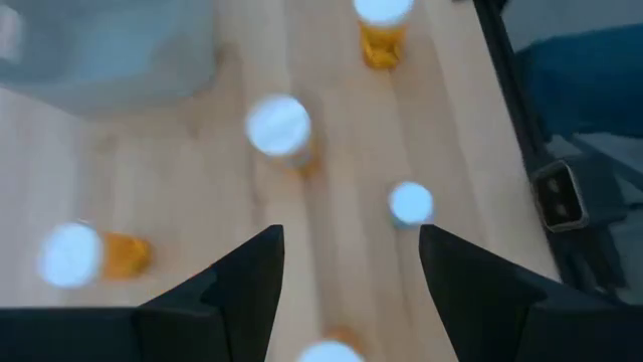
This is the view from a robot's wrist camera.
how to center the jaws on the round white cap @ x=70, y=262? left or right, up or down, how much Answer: 19.2 cm to the left, then 7.6 cm down
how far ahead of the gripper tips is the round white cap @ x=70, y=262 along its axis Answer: 10.0 cm
